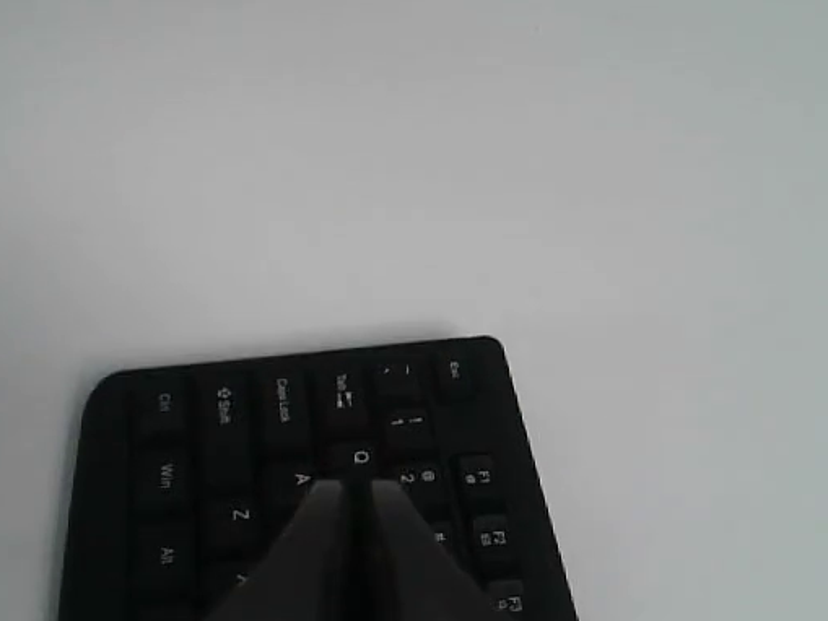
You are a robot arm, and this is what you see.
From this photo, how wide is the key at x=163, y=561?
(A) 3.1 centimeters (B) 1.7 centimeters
B
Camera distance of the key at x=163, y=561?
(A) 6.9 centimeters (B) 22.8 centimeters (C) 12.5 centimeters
B
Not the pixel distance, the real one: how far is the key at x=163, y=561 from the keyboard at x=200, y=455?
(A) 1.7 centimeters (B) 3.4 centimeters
B
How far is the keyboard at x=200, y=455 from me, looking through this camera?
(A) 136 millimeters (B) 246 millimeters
B
